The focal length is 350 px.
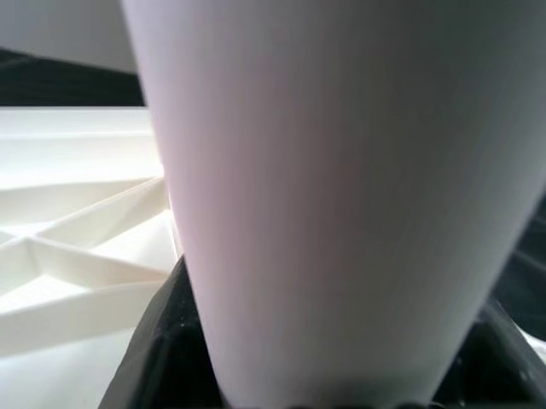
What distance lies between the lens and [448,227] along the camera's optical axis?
0.154 ft

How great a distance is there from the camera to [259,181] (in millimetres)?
45

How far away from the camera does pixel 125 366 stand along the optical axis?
59 mm

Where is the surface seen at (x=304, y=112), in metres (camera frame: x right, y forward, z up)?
(0.004, 0.040, 0.010)

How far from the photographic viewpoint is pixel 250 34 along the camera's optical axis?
0.04 metres

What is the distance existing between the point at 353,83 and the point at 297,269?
0.03 m

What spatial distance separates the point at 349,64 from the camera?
37 mm

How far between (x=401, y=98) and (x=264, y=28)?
1.7cm

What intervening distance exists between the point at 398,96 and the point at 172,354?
5.3 centimetres

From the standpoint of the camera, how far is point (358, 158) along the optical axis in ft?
0.14

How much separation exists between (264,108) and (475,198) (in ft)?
0.10

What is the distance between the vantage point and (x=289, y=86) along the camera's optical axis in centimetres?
3.9

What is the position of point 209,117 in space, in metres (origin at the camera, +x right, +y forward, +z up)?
(-0.008, 0.044, 0.011)

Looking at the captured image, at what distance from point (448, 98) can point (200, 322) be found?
5.2cm

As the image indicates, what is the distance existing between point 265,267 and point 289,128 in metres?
0.02

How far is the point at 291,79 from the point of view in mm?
38

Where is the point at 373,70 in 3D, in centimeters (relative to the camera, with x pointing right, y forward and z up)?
(1.1, 3.7, 1.4)

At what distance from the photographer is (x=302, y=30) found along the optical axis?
3.6 centimetres
